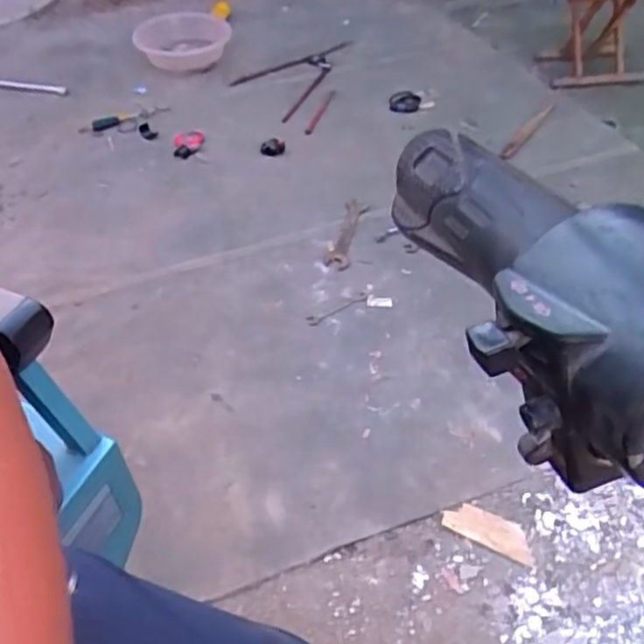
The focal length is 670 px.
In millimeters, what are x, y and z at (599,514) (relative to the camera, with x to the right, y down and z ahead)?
(471, 327, 1143)

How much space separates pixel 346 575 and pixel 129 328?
73.5cm

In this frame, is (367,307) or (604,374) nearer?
(604,374)

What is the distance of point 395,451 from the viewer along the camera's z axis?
1.221m

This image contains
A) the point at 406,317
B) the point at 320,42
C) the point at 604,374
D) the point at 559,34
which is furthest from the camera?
the point at 320,42

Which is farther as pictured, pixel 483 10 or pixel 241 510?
pixel 483 10

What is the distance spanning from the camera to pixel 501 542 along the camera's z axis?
1114 mm

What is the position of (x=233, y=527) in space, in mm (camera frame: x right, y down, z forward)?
(-150, 347, 1139)

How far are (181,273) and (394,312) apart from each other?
1.682 ft

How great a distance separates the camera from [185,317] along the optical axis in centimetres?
150.5

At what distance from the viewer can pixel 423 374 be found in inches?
53.59

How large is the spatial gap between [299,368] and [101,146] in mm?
1174

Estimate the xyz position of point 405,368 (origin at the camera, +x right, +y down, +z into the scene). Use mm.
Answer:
(170, 95, 1369)

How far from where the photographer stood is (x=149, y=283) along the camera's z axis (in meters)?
1.567

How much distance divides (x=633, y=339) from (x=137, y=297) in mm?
1478

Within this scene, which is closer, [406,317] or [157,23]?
[406,317]

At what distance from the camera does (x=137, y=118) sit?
2.193m

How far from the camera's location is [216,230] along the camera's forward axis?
5.868 feet

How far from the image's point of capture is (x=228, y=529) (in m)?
1.137

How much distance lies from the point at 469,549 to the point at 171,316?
80.5cm

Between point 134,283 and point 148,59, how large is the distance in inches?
41.72

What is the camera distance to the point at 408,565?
109.2 cm

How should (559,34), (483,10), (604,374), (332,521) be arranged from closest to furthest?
(604,374) < (332,521) < (559,34) < (483,10)
